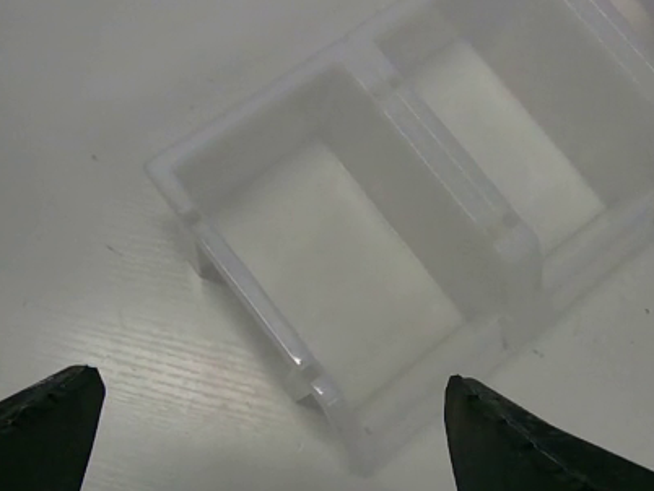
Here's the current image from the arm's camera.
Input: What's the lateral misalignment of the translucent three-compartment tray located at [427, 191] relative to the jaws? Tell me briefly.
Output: 71 mm to the right, approximately.
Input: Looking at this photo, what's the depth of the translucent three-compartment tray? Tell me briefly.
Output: Roughly 322 mm.
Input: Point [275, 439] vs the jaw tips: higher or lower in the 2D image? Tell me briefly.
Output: In the 2D image, point [275, 439] appears lower than the jaw tips.
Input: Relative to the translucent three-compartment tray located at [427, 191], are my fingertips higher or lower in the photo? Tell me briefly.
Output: In the photo, the fingertips appear lower than the translucent three-compartment tray located at [427, 191].
